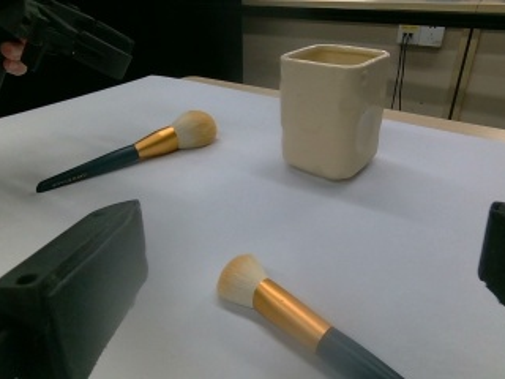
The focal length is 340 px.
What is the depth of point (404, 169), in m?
0.35
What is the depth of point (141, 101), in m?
0.56
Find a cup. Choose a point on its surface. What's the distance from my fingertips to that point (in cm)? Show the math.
Where the fingertips would meet: at (307, 208), depth ~ 11.2 cm
Cup: at (333, 111), depth ~ 28.7 cm
Ahead = object depth - fingertip depth = 28.7 - 11.2 = 17.5 cm
Right of the fingertips ~ 3.6 cm
Down from the fingertips ~ -7.1 cm
Total distance = sqrt(ahead**2 + right**2 + down**2) = sqrt(17.5**2 + 3.6**2 + (-7.1)**2) = 19.2 cm
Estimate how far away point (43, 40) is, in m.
0.26
